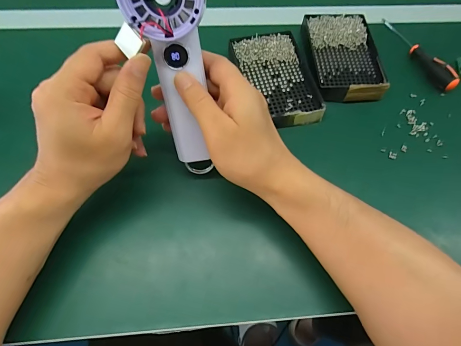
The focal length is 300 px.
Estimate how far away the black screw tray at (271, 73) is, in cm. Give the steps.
Edge pixels: (256, 34), (299, 125)
True size across the line of sight: about 13.1 cm
Apparent size = sqrt((299 - 256)^2 + (125 - 34)^2) = 101 px
Distance = focal length * true size / apparent size = 300 * 13.1 / 101 = 38.9 cm
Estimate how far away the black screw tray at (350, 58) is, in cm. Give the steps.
Edge pixels: (326, 14), (358, 102)
True size across the line of sight: about 12.6 cm
Apparent size = sqrt((358 - 326)^2 + (102 - 14)^2) = 94 px
Distance = focal length * true size / apparent size = 300 * 12.6 / 94 = 40.2 cm
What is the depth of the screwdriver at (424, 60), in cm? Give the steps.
Edge pixels: (383, 18), (447, 91)
True size across the line of sight: about 13.6 cm
Apparent size = sqrt((447 - 383)^2 + (91 - 18)^2) = 97 px
Distance = focal length * true size / apparent size = 300 * 13.6 / 97 = 42.1 cm
